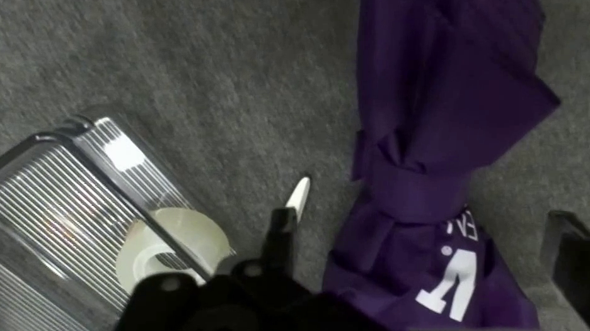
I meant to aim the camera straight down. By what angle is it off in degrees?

30

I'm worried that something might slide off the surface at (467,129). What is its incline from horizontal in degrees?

9

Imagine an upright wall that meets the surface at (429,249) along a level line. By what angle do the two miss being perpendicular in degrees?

31

